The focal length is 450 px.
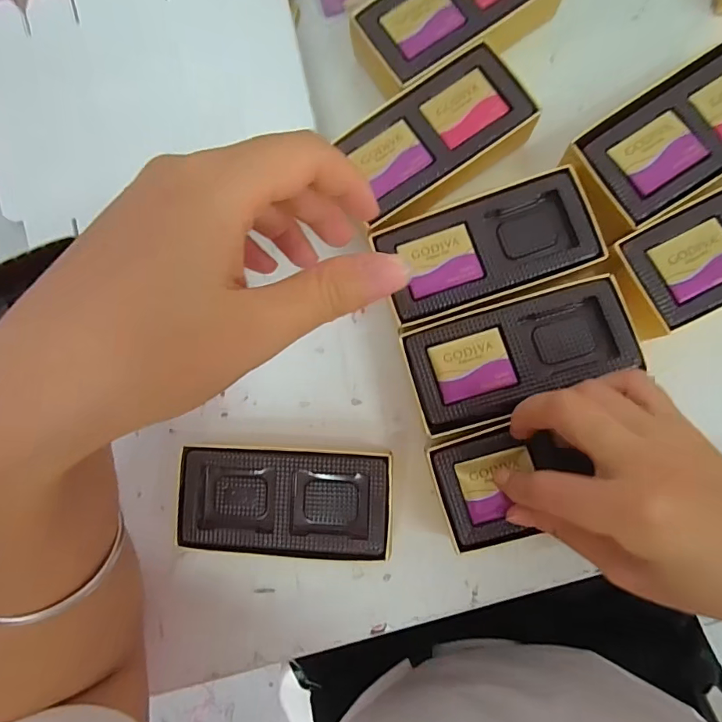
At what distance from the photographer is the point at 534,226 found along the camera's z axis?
248 millimetres

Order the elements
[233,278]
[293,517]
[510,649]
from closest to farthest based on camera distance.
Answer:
[233,278] → [293,517] → [510,649]

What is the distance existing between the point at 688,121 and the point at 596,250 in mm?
82

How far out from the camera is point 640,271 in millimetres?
233

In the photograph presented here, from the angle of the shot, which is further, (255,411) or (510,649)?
(510,649)

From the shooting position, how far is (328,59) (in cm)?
29.1

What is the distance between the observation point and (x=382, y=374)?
26.8cm

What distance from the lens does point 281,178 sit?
12.9 centimetres

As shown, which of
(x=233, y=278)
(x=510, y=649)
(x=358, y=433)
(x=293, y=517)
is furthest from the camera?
(x=510, y=649)

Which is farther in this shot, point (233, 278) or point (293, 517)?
point (293, 517)

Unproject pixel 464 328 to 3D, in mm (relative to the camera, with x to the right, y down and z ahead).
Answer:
(55, -17, 238)

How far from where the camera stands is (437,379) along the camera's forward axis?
235 millimetres

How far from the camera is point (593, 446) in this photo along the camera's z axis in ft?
0.596

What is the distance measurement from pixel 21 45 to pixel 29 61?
10 millimetres

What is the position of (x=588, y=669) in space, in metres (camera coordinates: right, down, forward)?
(0.149, 0.203, 0.295)

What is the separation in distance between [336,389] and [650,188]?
7.87 inches

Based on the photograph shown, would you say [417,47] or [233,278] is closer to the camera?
[233,278]

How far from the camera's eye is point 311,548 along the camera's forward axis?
23.6 cm

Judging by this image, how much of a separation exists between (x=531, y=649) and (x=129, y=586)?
11.60 inches

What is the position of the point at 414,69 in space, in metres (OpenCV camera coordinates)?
(0.030, -0.164, 0.254)

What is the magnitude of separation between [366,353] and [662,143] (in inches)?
7.53

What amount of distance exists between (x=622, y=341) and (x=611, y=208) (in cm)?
7.0

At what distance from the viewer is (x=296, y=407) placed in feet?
0.888
